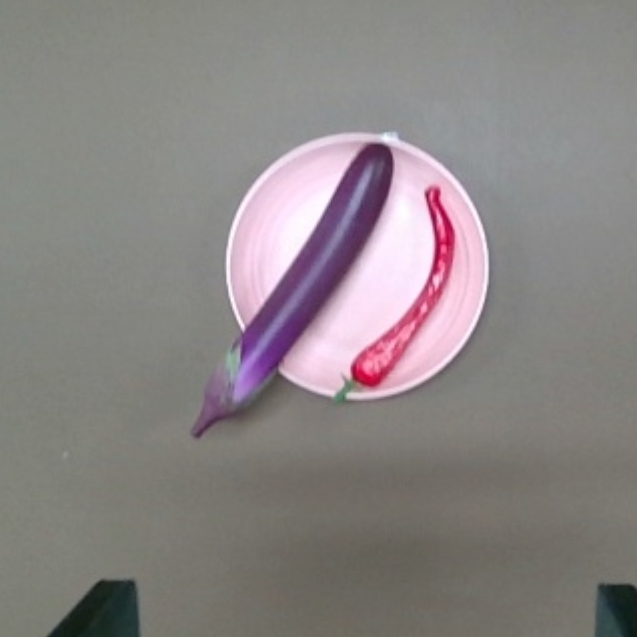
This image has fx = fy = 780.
Q: Sweeping your eyes left to right across the picture, which one do you see second, the chili at (417, 317) or the eggplant?
A: The chili.
Q: In photo terms, if a rope tied to the chili at (417, 317) is pulled rightwards, does the chili at (417, 317) move toward the centre or away from the centre?
A: Away from the centre.
